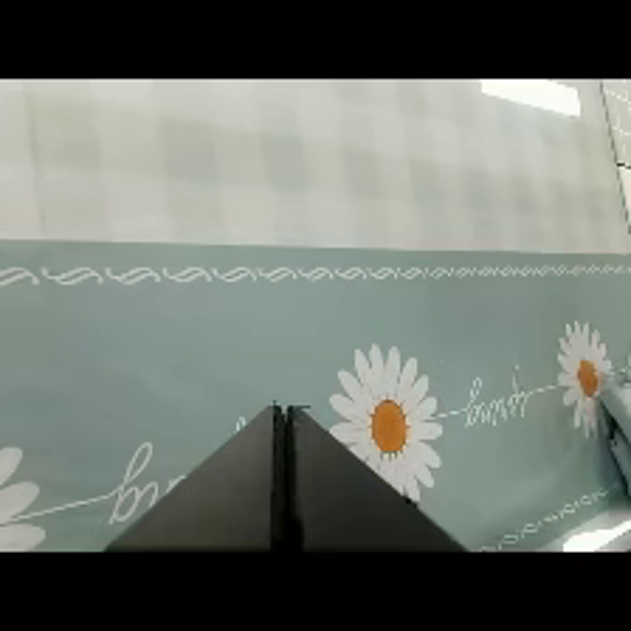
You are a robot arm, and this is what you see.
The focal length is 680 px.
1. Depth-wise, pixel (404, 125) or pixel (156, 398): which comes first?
pixel (156, 398)
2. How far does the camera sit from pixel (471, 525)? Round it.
roughly 21 inches
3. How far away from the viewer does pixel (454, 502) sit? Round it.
roughly 20 inches
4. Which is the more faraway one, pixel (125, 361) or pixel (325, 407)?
pixel (325, 407)
